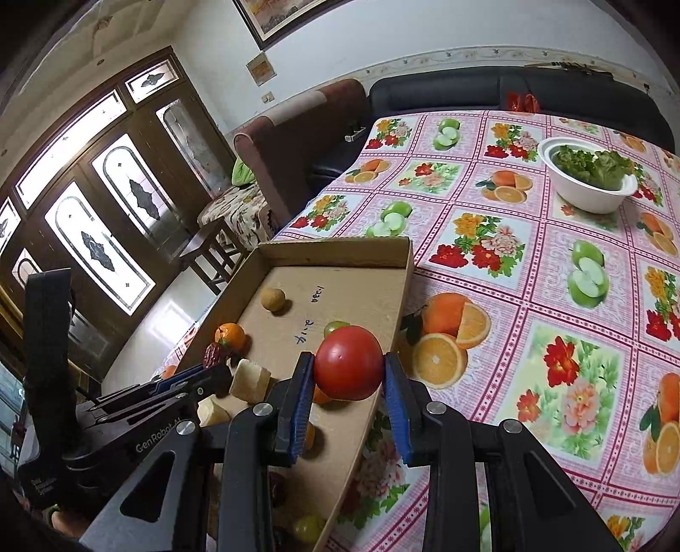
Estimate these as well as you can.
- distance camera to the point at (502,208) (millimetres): 267
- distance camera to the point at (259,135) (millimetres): 1063
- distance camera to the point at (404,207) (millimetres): 334
